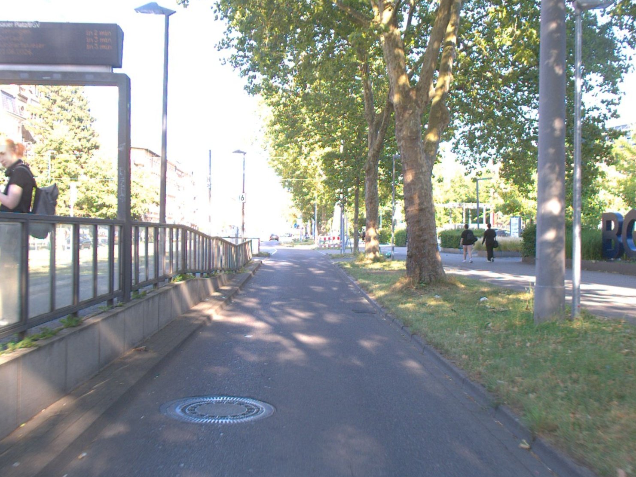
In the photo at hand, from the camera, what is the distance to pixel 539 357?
7.76 m

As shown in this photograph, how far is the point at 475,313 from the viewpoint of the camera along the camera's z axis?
11473 millimetres

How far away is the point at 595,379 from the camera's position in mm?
6469

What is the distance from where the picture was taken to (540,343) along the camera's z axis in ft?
28.5

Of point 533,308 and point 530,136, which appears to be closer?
point 533,308

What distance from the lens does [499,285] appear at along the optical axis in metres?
16.5

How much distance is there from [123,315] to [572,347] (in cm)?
517

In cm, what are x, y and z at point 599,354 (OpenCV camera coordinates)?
(312, 122, 772)

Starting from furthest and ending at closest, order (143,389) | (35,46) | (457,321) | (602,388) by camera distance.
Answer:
(457,321) → (35,46) → (143,389) → (602,388)

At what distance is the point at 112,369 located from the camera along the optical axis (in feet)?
23.0

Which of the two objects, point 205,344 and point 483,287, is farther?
point 483,287

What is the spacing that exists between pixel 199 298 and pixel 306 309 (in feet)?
7.97

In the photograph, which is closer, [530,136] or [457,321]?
[457,321]

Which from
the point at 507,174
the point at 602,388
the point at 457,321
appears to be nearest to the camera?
the point at 602,388

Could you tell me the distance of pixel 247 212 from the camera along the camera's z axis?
95.6 ft

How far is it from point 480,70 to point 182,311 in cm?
1546

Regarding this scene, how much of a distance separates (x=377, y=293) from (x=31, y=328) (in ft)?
40.8

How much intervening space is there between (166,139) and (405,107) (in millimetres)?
7308

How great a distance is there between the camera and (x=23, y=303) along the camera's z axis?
5.33m

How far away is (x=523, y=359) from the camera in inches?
300

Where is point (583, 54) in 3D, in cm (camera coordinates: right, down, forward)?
(404, -266, 1054)

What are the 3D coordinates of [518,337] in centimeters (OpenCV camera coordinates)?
(265, 124, 920)

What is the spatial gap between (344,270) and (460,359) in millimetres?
18020
